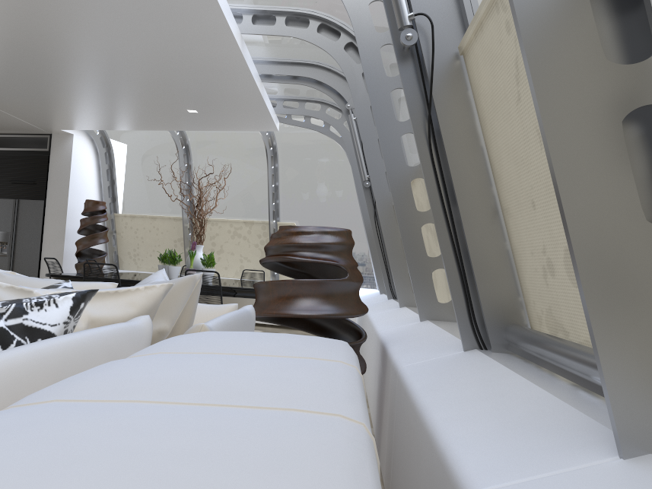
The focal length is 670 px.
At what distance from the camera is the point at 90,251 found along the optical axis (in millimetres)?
10680

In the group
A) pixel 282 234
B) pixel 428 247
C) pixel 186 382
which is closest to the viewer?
pixel 186 382

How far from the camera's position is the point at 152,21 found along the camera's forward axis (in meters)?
5.39

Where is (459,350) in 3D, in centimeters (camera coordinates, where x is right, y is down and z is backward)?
(55, 44, -278)

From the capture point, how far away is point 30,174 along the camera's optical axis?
434 inches

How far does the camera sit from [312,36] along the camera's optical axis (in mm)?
5907

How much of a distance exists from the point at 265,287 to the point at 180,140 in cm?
819

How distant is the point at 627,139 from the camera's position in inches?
50.8

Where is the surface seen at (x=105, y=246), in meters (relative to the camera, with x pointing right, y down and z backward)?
(-3.91, 0.04, -11.86)

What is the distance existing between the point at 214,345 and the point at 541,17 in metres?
0.87

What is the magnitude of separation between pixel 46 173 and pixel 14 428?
11.3 meters

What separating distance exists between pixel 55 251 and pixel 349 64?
6936 millimetres

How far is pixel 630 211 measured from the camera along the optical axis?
1203mm

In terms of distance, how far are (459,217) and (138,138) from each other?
31.4ft

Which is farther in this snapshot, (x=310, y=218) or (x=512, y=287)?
(x=310, y=218)

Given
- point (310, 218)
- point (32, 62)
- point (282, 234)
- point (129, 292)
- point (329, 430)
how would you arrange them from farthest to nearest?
1. point (310, 218)
2. point (32, 62)
3. point (282, 234)
4. point (129, 292)
5. point (329, 430)

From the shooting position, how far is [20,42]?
20.2ft

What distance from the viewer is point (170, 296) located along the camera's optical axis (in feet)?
6.64

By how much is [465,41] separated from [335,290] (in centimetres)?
144

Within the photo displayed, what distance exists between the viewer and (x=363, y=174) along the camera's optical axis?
286 inches

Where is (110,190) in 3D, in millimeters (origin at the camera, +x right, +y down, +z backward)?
(-3802, -954, -11820)

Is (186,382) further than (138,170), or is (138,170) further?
(138,170)
